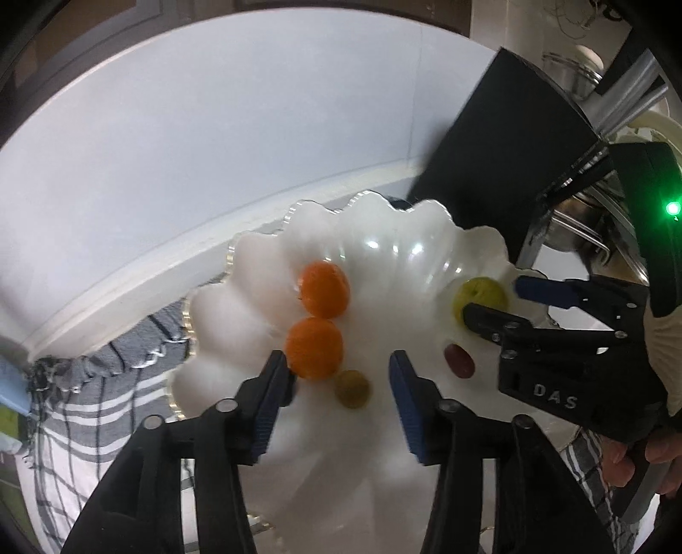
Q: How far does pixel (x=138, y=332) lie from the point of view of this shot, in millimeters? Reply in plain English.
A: Pixel (x=138, y=332) is at a depth of 212 millimeters.
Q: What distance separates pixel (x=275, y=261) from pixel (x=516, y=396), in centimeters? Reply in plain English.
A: Measured point to point, pixel (x=275, y=261) and pixel (x=516, y=396) are 19.3 centimeters apart.
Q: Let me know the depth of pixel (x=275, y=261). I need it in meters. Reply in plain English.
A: The distance between the lens and pixel (x=275, y=261) is 0.213 meters.
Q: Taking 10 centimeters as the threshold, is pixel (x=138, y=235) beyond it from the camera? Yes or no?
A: yes
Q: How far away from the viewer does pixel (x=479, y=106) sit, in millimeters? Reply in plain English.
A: The estimated depth of pixel (x=479, y=106) from the camera is 160 millimeters.
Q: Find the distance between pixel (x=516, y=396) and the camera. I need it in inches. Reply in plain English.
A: In this image, the depth of pixel (x=516, y=396) is roughly 3.5 inches.
